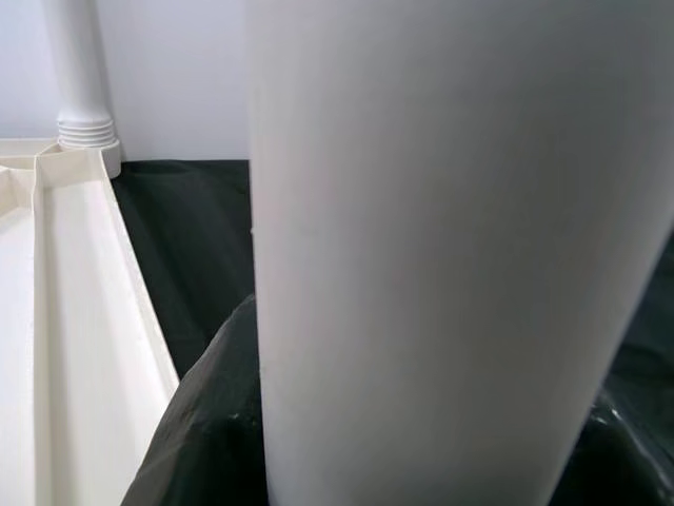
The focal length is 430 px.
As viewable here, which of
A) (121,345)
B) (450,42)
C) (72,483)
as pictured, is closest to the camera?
(450,42)

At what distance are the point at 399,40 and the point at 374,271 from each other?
2.4 centimetres

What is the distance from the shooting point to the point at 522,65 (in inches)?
1.62

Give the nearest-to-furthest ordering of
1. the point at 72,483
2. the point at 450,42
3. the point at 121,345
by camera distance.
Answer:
the point at 450,42, the point at 72,483, the point at 121,345

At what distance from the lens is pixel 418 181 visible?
0.045 meters

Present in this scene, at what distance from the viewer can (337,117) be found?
4.5 cm

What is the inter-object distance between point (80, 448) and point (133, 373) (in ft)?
0.141

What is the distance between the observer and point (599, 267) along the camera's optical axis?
5.0 cm

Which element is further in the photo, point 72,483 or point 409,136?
point 72,483

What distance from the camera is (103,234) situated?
326mm

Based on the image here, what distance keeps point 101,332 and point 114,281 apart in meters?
0.051

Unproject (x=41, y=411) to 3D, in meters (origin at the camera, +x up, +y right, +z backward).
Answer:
(-0.074, -0.134, -0.192)

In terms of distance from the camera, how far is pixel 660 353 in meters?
0.309

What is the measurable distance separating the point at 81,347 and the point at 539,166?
9.85 inches

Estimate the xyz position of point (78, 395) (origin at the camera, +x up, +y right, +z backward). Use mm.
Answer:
(-70, -124, -203)

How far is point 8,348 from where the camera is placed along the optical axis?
0.219m

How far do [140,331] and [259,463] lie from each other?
21.1 centimetres

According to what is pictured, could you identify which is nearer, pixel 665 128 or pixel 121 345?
pixel 665 128

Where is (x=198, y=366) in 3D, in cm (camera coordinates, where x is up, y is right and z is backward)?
(-1.9, -2.2, -6.7)

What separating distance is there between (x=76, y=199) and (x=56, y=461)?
0.847ft

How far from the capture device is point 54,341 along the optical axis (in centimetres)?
22.9

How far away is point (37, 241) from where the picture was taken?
30.6 cm
